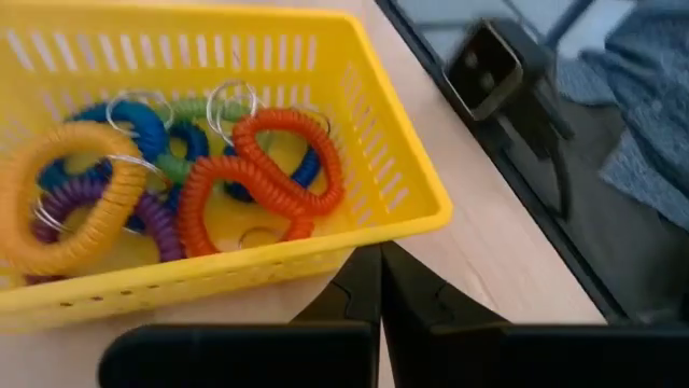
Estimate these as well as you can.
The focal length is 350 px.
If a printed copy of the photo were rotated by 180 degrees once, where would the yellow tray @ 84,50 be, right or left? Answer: Right
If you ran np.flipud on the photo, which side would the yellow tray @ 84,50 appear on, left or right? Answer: Left
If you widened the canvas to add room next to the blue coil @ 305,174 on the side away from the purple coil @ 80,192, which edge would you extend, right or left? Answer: Right
